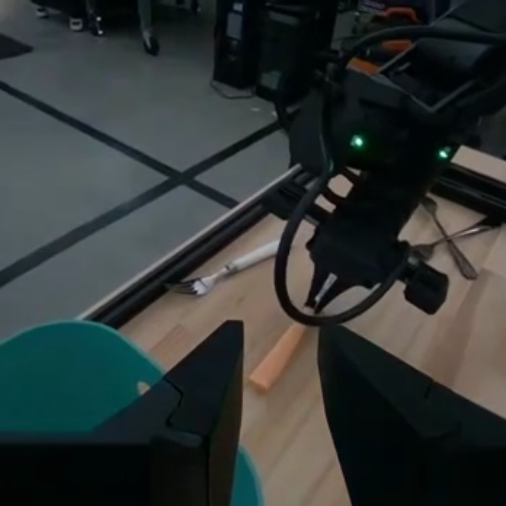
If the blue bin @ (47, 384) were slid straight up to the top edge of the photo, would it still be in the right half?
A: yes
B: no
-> B
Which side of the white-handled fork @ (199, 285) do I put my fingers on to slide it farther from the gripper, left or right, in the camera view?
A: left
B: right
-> B
